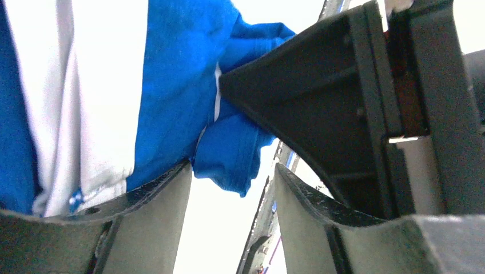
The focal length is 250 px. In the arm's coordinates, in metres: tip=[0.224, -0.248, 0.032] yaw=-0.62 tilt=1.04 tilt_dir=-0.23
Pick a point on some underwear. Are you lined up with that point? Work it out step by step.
Underwear: at (171, 74)
Where the gripper would land, going straight down: (231, 167)
Gap right in the picture ≈ -0.022 m
Gap up in the picture ≈ 0.060 m
Picture right, in the arm's axes = (cos(yaw), sin(yaw)) = (cos(-0.62), sin(-0.62)) = (0.814, -0.581)
Picture up, in the arm's axes = (-sin(yaw), cos(yaw)) = (0.581, 0.814)
Move = gap right × picture right + gap up × picture up = -0.022 × (0.814, -0.581) + 0.060 × (0.581, 0.814) = (0.017, 0.062) m
Target = tip + move = (0.224, -0.248) + (0.017, 0.062) = (0.241, -0.186) m
Distance to move = √(0.017² + 0.062²) = 0.064 m
Lined up (within 0.02 m)? 0.064 ≥ 0.02, so no
